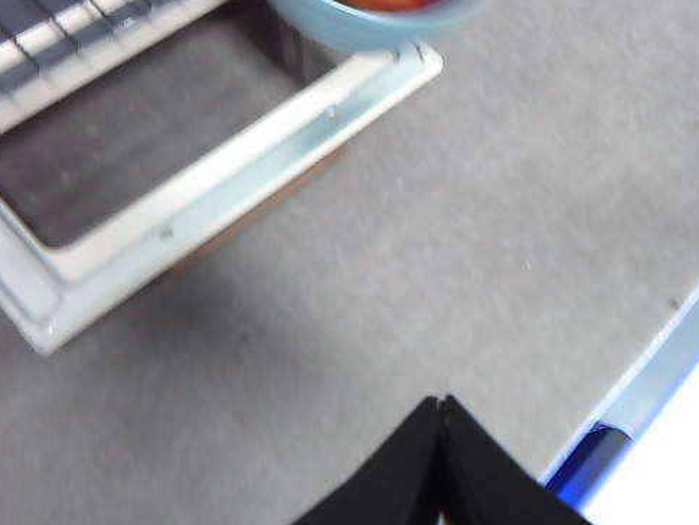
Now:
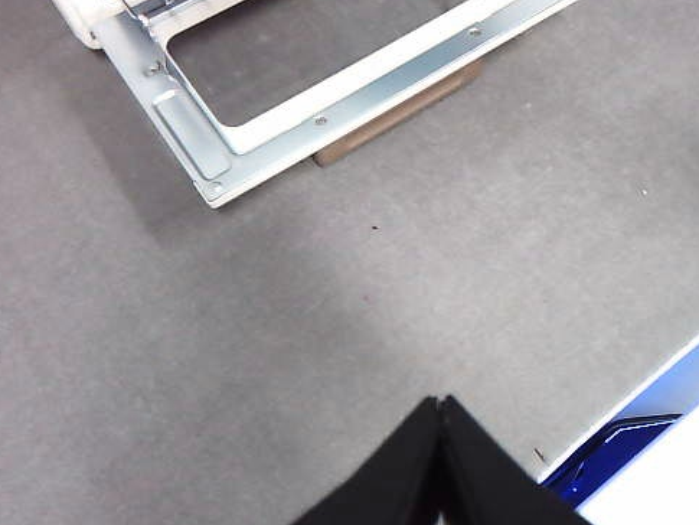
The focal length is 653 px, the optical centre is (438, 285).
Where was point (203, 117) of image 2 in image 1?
[23, 243]
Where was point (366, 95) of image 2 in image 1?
[220, 198]
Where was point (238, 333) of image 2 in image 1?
[94, 488]
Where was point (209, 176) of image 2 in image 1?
[36, 317]
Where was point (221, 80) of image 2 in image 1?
[47, 184]
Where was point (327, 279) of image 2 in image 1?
[196, 406]
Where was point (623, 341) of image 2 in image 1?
[524, 430]
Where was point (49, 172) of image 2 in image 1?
out of view
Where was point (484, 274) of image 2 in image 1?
[372, 376]
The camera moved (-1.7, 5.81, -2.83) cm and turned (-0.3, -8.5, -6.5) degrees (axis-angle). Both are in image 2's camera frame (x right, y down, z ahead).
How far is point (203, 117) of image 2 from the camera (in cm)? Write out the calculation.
Same point in image 1: (23, 243)
Lens distortion: small
Without the rotation = (23, 243) rotated by (0.3, 8.5, 6.5) degrees = (155, 205)
Parallax in y = 205 - 117 = 88 px
Pixels from centre = 205 - 285 = -80 px
Depth = (focal length * move down - pixels from centre * move ahead) / parallax = (653 * 5.81 - (-80) * (-2.83)) / 88 = (3793.93 - 226.4) / 88 = 3567.53 / 88 = 40.5 cm
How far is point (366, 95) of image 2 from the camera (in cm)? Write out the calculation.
Same point in image 1: (220, 198)
Lens distortion: small
Without the rotation = (220, 198) rotated by (0.3, 8.5, 6.5) degrees = (334, 180)
Parallax in y = 180 - 95 = 85 px
Pixels from centre = 180 - 285 = -105 px
Depth = (focal length * move down - pixels from centre * move ahead) / parallax = (653 * 5.81 - (-105) * (-2.83)) / 85 = (3793.93 - 297.15) / 85 = 3496.78 / 85 = 41.1 cm
